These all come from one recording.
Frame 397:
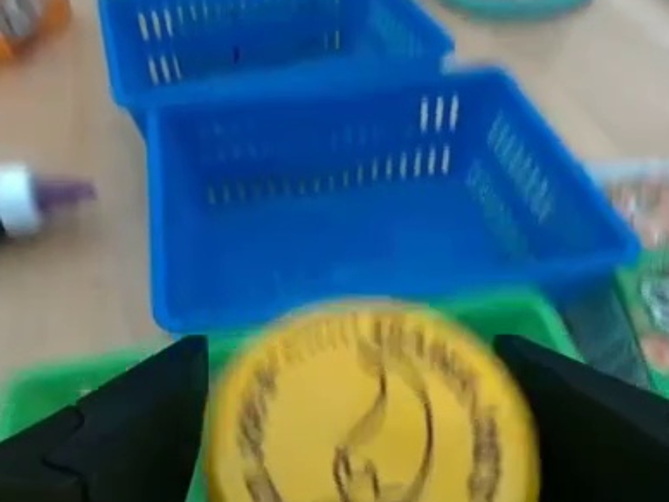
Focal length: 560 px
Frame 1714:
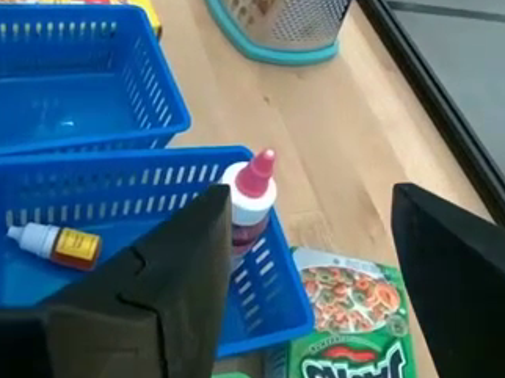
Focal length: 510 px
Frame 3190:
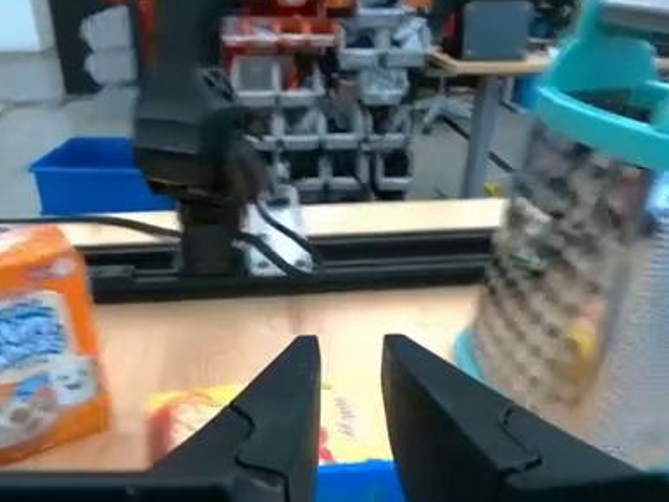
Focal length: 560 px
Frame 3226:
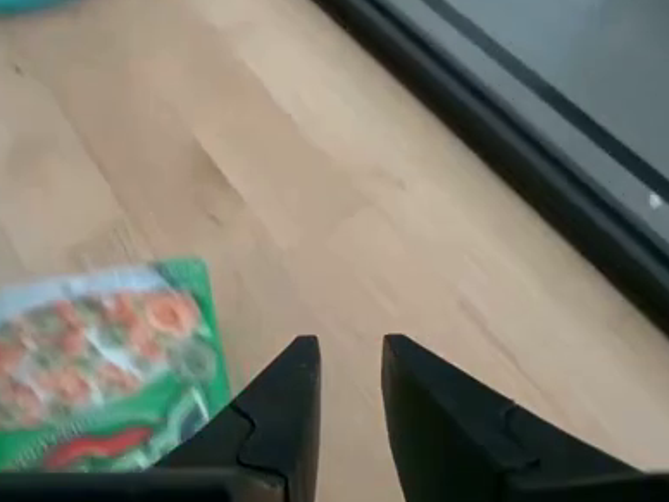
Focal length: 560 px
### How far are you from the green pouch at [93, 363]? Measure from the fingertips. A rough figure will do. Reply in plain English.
Right now, the green pouch at [93, 363] is 3 in from the gripper tips.

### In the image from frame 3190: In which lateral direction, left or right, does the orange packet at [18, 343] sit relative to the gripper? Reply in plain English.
With respect to the fingers, the orange packet at [18, 343] is located on the left.

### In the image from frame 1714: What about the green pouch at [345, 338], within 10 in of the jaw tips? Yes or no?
yes

